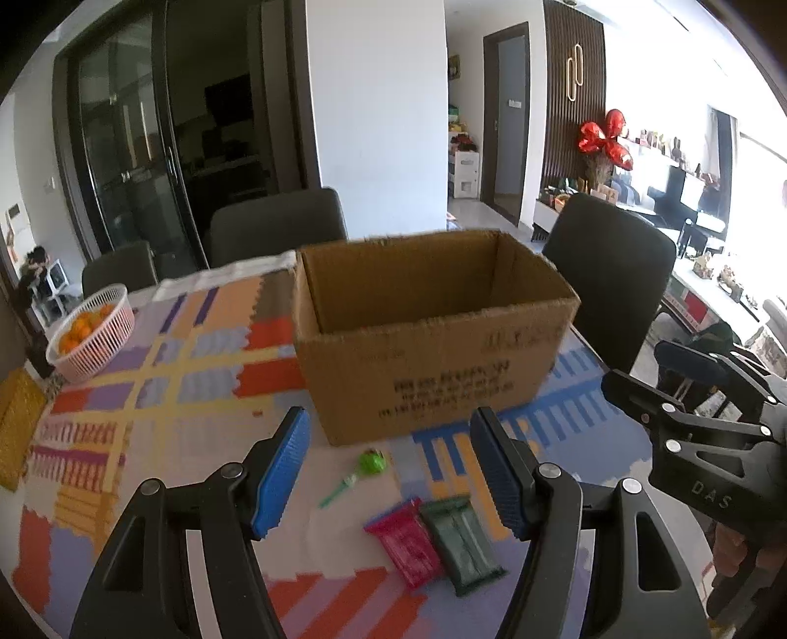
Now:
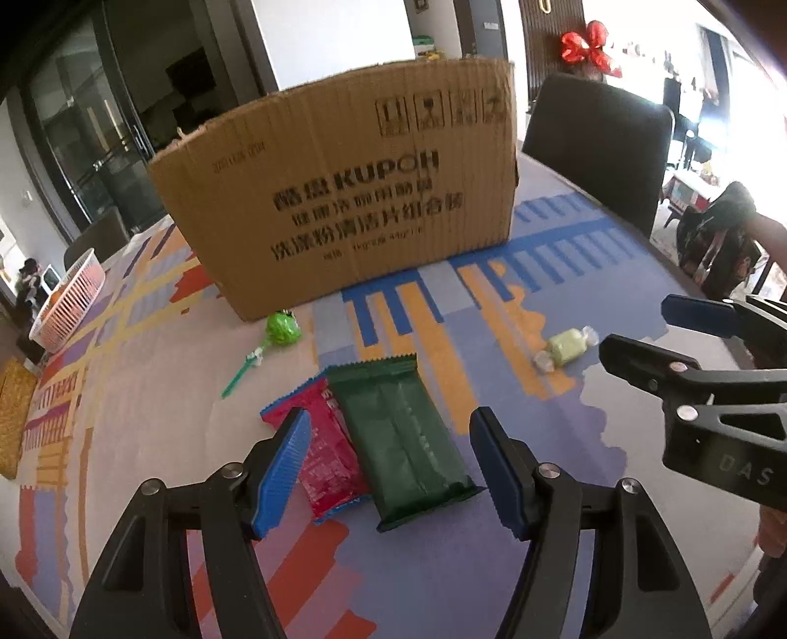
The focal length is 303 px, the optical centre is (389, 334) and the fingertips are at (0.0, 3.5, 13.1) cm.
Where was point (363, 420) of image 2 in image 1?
[445, 536]
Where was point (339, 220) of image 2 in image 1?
[432, 399]
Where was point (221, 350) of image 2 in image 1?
[309, 465]
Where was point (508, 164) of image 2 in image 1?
[550, 363]
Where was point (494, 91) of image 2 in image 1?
[560, 323]
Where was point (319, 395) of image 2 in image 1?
[411, 518]
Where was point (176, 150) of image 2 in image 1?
[333, 341]
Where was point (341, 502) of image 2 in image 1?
[427, 582]
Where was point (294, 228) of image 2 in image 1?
[400, 401]
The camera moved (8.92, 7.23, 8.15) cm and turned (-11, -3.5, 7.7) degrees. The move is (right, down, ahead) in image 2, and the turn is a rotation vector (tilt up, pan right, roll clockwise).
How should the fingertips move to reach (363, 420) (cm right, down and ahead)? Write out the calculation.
In image 1: (445, 536)
Lens distortion: too large to triangulate
Estimated depth ~ 14.2 cm
Right of the camera ~ -1.3 cm
Down from the camera ~ 4.2 cm
Offset = (right, down, depth) - fingertips = (-1.3, 4.2, 14.2) - (0.0, 3.5, 13.1) = (-1.3, 0.7, 1.1) cm
Is that point where the fingertips would close? maybe
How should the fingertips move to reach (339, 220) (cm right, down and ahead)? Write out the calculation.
In image 1: (432, 399)
Lens distortion: small
With the camera's turn undone = (432, 399) rotated by (11, 3.5, -7.7) degrees = (454, 333)
Disparity in x = 454 - 339 = 115 px
Pixels from centre = 454 - 389 = 65 px
Depth = (focal length * move right - pixels from centre * move ahead) / disparity = (303 * 8.92 - 65 * 8.15) / 115 = (2702.76 - 529.75) / 115 = 2173.01 / 115 = 18.9 cm
Right of the camera ~ -3.4 cm
Down from the camera ~ -7.5 cm
Offset = (right, down, depth) - fingertips = (-3.4, -7.5, 18.9) - (0.0, 3.5, 13.1) = (-3.4, -11.0, 5.8) cm
Is that point where the fingertips would close? no
